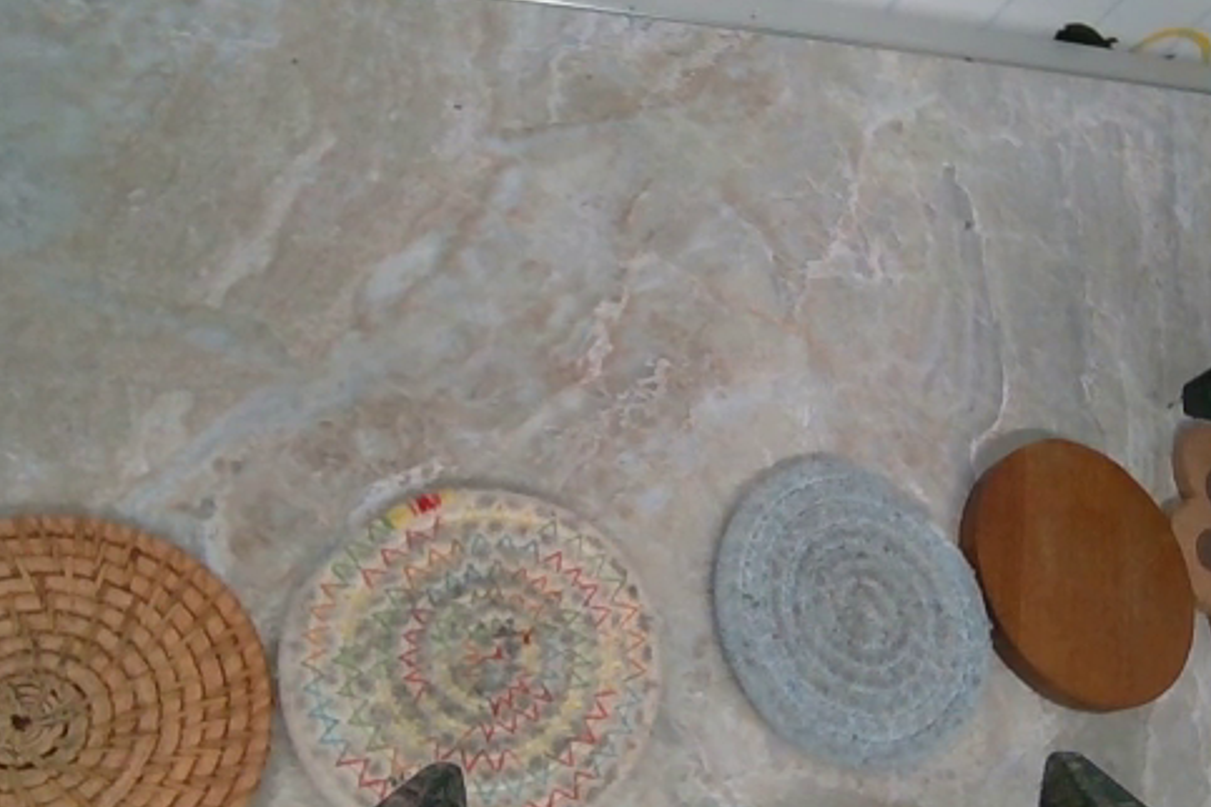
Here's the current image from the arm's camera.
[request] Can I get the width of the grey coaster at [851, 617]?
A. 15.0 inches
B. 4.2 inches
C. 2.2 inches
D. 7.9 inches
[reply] B. 4.2 inches
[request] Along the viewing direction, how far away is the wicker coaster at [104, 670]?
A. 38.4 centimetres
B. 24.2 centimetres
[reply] B. 24.2 centimetres
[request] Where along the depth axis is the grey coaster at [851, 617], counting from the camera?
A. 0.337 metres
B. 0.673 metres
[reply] A. 0.337 metres
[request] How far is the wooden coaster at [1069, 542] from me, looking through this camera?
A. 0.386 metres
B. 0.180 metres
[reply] A. 0.386 metres
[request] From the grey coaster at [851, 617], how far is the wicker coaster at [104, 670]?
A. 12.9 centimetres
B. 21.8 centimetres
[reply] B. 21.8 centimetres
